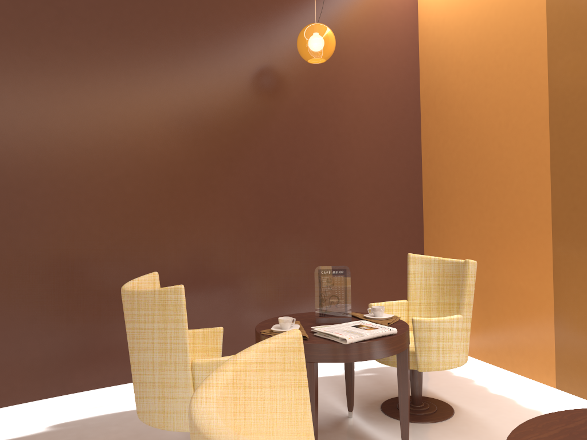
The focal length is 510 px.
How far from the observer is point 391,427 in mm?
3122

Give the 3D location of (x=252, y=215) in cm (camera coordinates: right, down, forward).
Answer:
(-34, -4, 426)

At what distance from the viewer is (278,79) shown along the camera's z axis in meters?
4.36

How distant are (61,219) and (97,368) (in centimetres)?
110

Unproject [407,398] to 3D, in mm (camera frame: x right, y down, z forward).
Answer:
(612, 960, 2733)

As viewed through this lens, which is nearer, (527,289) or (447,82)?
(527,289)

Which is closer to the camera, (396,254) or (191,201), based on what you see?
(191,201)

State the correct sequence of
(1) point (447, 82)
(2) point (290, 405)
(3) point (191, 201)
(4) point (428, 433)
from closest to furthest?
1. (2) point (290, 405)
2. (4) point (428, 433)
3. (3) point (191, 201)
4. (1) point (447, 82)

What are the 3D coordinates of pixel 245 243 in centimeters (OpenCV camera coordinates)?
(-40, 20, 422)

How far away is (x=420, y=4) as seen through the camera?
483 centimetres

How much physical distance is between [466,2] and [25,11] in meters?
3.36

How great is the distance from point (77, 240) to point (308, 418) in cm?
289

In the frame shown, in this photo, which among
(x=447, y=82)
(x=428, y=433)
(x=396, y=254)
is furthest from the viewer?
(x=396, y=254)

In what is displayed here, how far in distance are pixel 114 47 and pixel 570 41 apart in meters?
3.15

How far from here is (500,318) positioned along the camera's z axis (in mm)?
3925

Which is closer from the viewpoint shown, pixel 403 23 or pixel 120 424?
pixel 120 424

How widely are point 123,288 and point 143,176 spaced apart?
1605 mm

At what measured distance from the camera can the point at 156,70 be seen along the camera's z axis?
3.92m

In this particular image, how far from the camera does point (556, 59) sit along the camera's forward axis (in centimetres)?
337

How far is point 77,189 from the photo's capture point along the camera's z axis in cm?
362

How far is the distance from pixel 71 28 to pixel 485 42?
3119 mm

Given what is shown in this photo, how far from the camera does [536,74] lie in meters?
3.53

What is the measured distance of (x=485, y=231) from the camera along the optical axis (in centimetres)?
405
